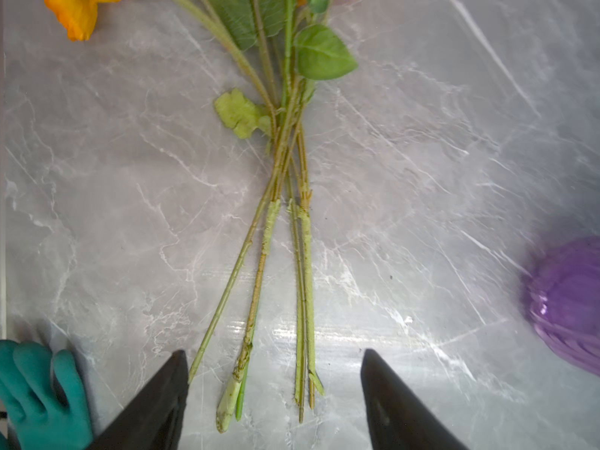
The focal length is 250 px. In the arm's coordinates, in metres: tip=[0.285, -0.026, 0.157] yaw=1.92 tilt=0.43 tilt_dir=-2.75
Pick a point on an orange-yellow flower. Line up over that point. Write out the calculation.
Orange-yellow flower: at (72, 17)
Spot straight below the gripper: (279, 270)
Offset right in the image ~ -0.161 m
Offset up in the image ~ 0.195 m
Image right, in the arm's axes = (cos(yaw), sin(yaw)) = (cos(1.92), sin(1.92)) = (-0.342, 0.940)
Image up, in the arm's axes = (-sin(yaw), cos(yaw)) = (-0.940, -0.342)
Move = offset right * image right + offset up * image up = -0.161 * (-0.342, 0.940) + 0.195 * (-0.940, -0.342) = (-0.128, -0.218) m
Target = tip + move = (0.285, -0.026) + (-0.128, -0.218) = (0.157, -0.244) m
Length of the move = sqrt((-0.128)**2 + (-0.218)**2) = 0.253 m
Lined up before the move (within 0.02 m)? 0.253 >= 0.02, so no
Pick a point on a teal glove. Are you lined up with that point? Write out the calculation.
Teal glove: at (10, 368)
Spot straight below the gripper: (279, 270)
Offset right in the image ~ -0.243 m
Offset up in the image ~ -0.080 m
Image right, in the arm's axes = (cos(yaw), sin(yaw)) = (cos(1.92), sin(1.92)) = (-0.342, 0.940)
Image up, in the arm's axes = (-sin(yaw), cos(yaw)) = (-0.940, -0.342)
Move = offset right * image right + offset up * image up = -0.243 * (-0.342, 0.940) + (-0.080) * (-0.940, -0.342) = (0.158, -0.201) m
Target = tip + move = (0.285, -0.026) + (0.158, -0.201) = (0.443, -0.227) m
Length of the move = sqrt(0.158**2 + (-0.201)**2) = 0.256 m
Lined up (within 0.02 m)? 0.256 >= 0.02, so no
